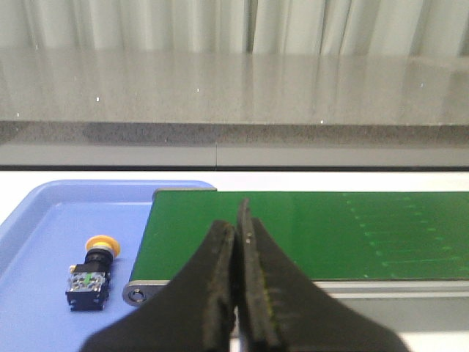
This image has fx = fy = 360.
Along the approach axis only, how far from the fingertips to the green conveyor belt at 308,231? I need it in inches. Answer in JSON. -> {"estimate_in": 9.3}
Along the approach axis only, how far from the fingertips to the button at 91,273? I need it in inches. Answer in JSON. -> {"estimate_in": 8.4}
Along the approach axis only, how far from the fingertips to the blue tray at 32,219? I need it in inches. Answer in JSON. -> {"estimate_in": 12.7}
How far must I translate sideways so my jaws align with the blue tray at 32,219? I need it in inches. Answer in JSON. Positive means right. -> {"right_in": -10.2}
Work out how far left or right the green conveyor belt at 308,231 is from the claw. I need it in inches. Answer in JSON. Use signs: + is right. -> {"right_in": 3.2}
